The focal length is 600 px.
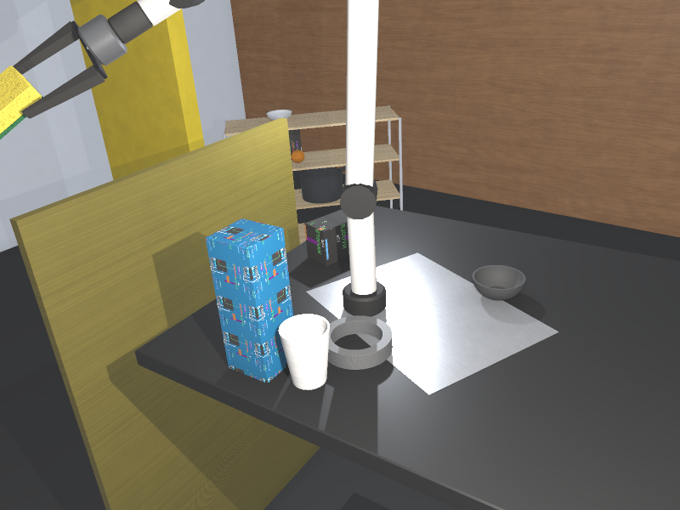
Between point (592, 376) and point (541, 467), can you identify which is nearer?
point (541, 467)

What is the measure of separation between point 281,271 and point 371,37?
32.9cm

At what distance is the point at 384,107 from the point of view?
111.11 inches

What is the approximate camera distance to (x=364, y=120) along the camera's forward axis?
0.831m

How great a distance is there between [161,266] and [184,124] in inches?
34.58

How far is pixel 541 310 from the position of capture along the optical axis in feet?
3.108

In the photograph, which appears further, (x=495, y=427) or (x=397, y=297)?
(x=397, y=297)

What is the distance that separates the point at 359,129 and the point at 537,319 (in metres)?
0.400

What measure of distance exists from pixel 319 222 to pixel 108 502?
717 mm

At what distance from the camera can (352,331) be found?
0.918 metres

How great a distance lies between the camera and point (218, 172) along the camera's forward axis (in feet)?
4.232

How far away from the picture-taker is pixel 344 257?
1.152 meters

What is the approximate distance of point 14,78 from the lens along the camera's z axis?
871 millimetres

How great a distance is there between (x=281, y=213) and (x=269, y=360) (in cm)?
72.9

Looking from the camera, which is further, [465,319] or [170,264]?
[170,264]

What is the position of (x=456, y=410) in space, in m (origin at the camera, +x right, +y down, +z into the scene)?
(0.146, 0.196, 0.754)

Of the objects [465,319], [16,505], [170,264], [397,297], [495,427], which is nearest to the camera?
[495,427]

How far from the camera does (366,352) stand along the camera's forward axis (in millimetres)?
835

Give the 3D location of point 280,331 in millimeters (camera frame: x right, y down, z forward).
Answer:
(-79, 101, 787)

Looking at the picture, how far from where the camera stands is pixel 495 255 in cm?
112.6

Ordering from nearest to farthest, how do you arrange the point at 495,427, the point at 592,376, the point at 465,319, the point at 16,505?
1. the point at 495,427
2. the point at 592,376
3. the point at 465,319
4. the point at 16,505

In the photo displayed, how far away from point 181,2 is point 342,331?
539 mm

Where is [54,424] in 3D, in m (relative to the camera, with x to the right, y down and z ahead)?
(-0.992, 0.590, 2.089)
